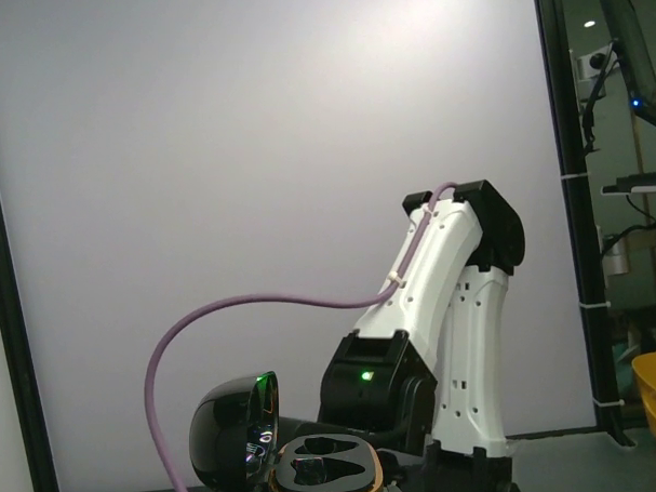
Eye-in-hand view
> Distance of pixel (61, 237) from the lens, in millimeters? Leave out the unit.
863
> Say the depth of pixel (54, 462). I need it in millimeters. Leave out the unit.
881
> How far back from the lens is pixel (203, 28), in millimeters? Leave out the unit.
819
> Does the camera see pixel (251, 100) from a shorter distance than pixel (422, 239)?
No
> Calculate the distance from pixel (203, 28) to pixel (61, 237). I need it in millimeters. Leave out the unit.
458
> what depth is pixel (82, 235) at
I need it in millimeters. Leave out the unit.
858
